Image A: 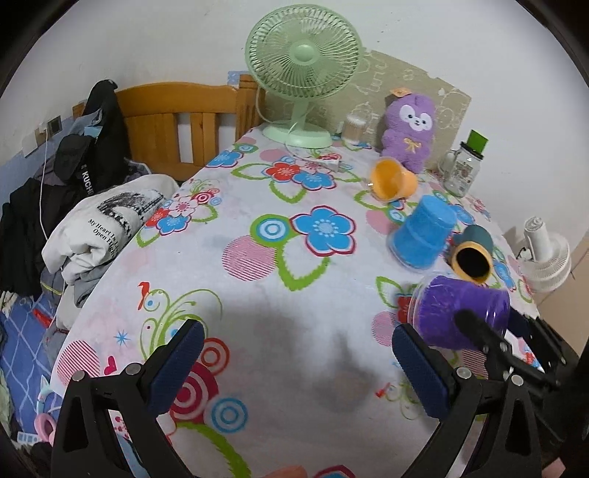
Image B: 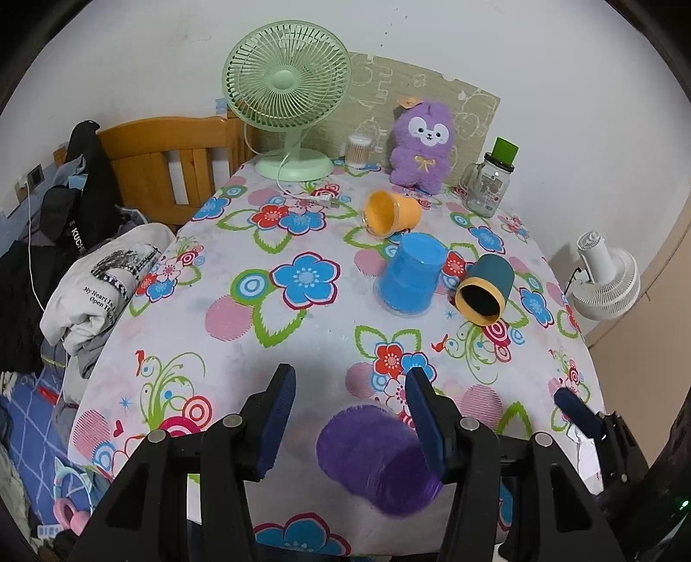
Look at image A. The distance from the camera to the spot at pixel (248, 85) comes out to 46.0 centimetres.
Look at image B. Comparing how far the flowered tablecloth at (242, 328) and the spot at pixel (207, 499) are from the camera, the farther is the flowered tablecloth at (242, 328).
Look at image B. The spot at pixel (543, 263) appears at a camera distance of 46.5 centimetres.
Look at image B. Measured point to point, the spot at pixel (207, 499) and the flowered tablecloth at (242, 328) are 23.7 centimetres apart.
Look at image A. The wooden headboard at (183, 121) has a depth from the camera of 58.3 centimetres.
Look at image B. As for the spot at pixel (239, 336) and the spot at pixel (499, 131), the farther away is the spot at pixel (499, 131).
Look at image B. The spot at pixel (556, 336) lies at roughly 32.9 centimetres from the camera.
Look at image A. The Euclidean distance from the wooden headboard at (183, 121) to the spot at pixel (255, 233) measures 62.3 centimetres.
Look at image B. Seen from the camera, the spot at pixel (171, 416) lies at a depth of 18.8 centimetres.
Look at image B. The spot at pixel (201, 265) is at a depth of 30.8 centimetres.
